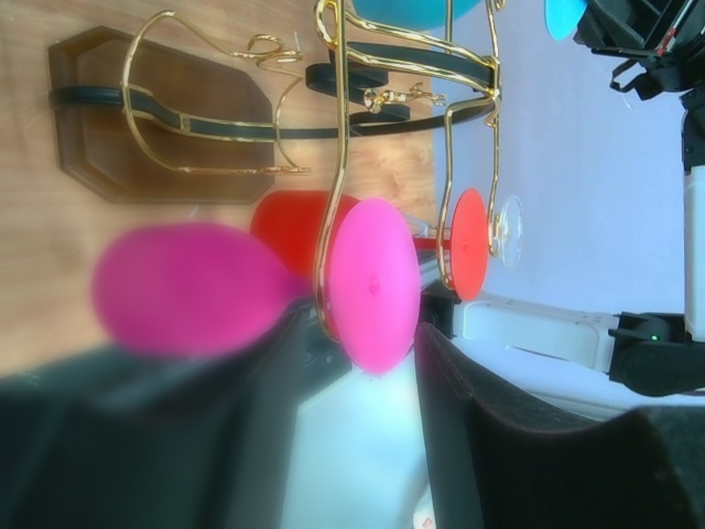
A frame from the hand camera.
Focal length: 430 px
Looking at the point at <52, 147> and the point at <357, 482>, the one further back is the point at <357, 482>.
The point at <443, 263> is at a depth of 268mm.
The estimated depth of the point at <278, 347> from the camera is 107mm.
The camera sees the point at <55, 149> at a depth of 319mm.
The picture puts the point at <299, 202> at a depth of 333mm.
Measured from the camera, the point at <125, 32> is 355mm away.
